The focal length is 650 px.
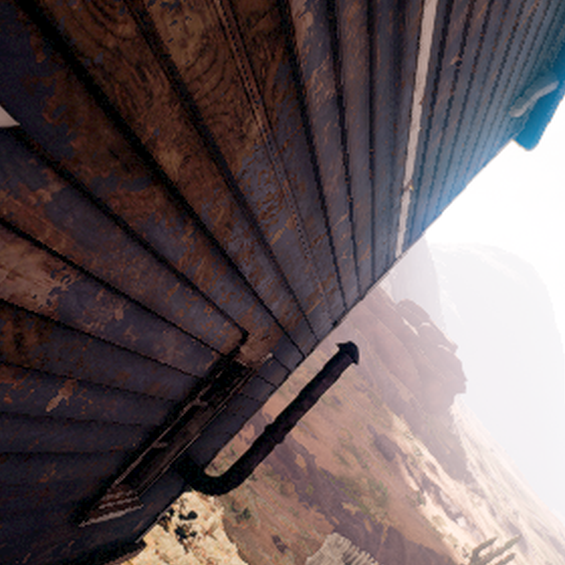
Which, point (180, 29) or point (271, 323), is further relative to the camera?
point (271, 323)

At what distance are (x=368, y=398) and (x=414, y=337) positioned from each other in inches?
569

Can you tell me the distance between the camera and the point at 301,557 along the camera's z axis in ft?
54.4

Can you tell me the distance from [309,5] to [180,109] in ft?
1.94

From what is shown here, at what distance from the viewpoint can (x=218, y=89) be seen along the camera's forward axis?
2.17 m

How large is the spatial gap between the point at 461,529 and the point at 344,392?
9678mm

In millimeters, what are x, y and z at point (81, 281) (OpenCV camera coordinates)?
(-710, 1, 2384)

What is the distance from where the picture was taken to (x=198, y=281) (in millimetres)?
3162

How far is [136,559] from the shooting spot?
8.94m

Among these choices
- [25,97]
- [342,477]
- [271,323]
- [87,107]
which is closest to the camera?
[25,97]

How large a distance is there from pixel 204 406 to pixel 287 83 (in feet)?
10.7

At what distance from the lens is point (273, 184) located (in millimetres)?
3032

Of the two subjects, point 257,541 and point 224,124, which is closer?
point 224,124

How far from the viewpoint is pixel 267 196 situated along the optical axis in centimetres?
308

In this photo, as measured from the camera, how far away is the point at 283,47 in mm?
2324

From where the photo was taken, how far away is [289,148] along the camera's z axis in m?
2.94

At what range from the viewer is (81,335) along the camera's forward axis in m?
2.68

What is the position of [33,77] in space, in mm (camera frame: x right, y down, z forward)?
(-575, -475, 1582)

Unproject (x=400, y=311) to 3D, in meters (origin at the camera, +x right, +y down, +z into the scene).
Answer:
(10.63, 2.67, 56.54)

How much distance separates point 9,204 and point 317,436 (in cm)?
2571

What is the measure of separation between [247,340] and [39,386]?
193 centimetres

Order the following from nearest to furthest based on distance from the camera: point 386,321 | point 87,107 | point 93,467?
1. point 87,107
2. point 93,467
3. point 386,321

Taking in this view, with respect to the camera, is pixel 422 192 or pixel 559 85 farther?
pixel 559 85
